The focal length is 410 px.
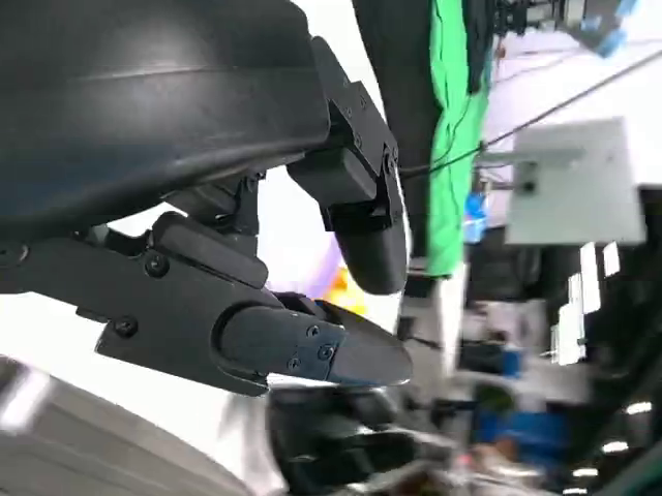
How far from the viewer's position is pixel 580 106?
1643 mm

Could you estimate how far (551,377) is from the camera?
365.7 centimetres

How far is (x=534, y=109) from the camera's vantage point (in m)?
1.699

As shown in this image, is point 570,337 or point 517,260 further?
point 570,337

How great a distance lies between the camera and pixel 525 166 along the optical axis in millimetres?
1233

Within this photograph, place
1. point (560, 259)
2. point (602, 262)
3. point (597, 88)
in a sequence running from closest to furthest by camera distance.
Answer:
point (597, 88) → point (560, 259) → point (602, 262)

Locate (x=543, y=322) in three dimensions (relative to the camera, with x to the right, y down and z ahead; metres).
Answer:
(1.899, 0.676, 3.715)

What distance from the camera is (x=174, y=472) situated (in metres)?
1.395

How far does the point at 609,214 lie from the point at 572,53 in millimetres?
805

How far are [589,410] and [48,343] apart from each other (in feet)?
14.074

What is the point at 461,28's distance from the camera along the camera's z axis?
0.738 m

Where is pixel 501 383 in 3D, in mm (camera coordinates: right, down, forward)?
(1468, 1203, 3611)

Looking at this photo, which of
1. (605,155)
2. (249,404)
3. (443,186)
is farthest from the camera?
(605,155)

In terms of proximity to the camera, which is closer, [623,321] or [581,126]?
[581,126]

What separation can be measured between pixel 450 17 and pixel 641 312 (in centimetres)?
353.7

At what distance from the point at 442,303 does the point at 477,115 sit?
50.4cm

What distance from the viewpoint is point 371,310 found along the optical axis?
66.5 centimetres

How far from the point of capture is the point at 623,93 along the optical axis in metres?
1.567

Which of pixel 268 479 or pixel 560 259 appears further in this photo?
pixel 560 259

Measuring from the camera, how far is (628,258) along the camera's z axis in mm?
3312

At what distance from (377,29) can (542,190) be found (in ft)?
2.721

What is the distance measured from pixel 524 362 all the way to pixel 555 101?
9.214 ft

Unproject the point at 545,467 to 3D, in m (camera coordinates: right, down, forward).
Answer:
(1.761, 1.846, 3.391)
